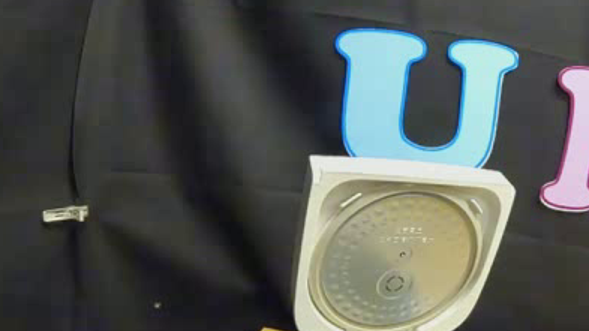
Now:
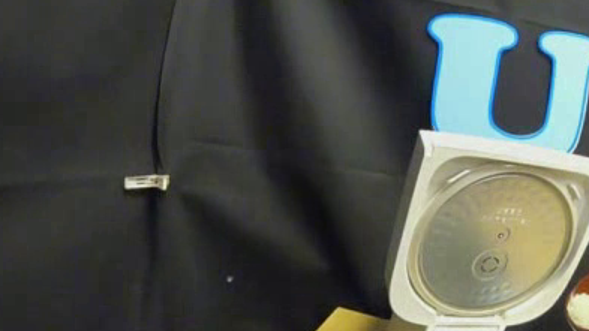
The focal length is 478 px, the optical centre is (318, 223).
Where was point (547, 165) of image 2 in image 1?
[445, 182]
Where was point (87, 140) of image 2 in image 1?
[5, 175]
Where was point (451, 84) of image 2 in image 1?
[361, 100]
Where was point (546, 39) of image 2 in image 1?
[455, 49]
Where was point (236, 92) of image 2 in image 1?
[148, 117]
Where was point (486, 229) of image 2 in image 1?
[387, 250]
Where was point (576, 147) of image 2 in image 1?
[488, 155]
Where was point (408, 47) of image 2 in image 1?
[317, 64]
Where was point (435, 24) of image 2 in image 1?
[343, 40]
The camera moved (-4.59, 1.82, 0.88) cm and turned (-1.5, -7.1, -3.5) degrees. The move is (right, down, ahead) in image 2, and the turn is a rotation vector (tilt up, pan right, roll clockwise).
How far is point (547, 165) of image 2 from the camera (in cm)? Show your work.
In image 1: (445, 182)
Lens distortion: too large to triangulate
Estimated depth ≈ 44.4 cm
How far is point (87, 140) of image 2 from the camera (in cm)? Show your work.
In image 1: (5, 175)
Lens distortion: too large to triangulate
Estimated depth ≈ 74.1 cm
